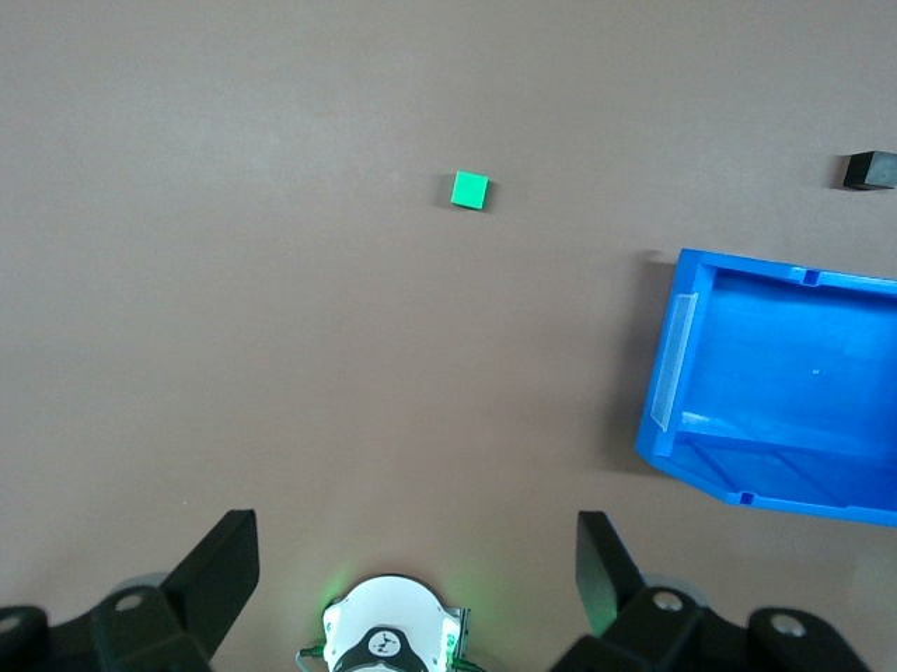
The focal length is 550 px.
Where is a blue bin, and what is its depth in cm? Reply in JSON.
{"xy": [771, 409], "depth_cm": 66.5}
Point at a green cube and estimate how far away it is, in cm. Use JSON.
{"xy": [468, 195], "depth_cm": 59.6}
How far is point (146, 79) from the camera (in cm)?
61.3
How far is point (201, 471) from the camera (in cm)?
71.5
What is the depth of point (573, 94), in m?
0.601
